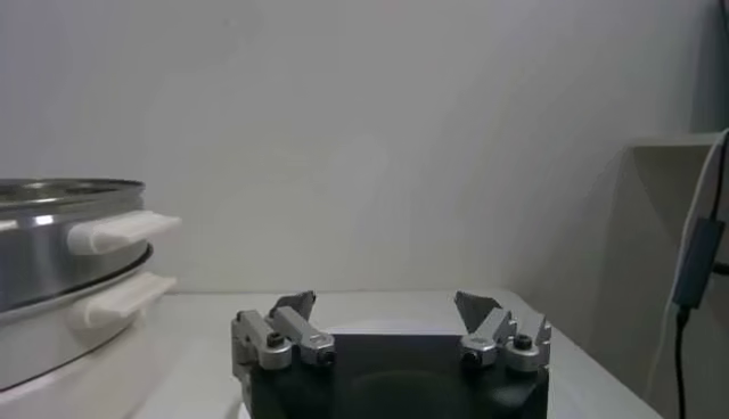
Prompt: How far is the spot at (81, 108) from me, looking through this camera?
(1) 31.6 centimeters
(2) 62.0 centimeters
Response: 2

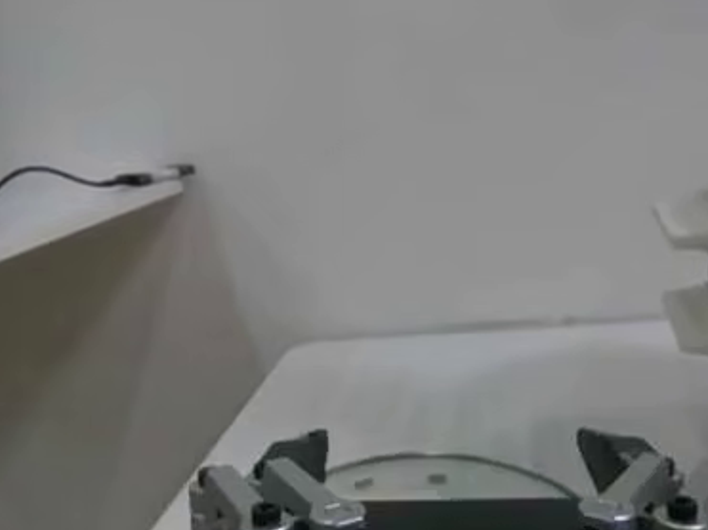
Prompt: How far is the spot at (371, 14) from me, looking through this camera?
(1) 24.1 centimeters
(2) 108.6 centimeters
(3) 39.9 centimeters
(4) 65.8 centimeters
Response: 4

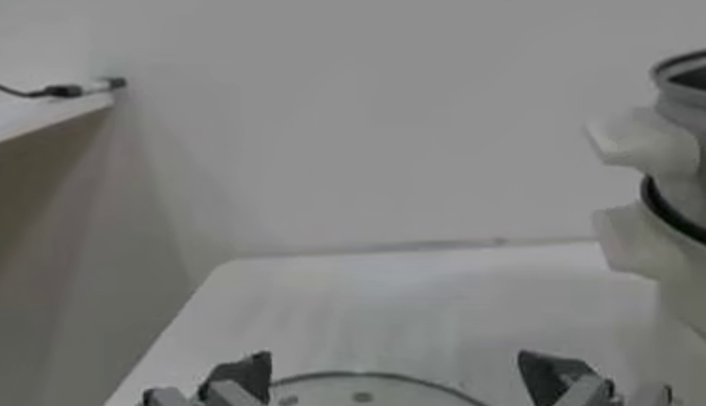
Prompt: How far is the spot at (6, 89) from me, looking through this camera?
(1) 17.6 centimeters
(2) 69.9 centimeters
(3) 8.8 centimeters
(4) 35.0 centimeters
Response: 2

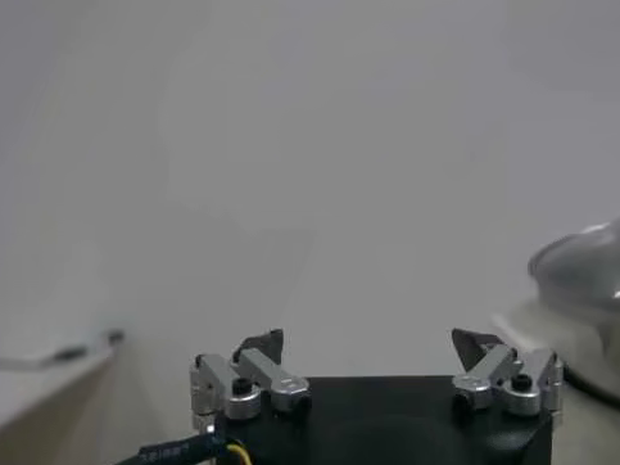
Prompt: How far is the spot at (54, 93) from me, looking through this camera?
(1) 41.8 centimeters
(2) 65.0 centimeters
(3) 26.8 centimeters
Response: 2

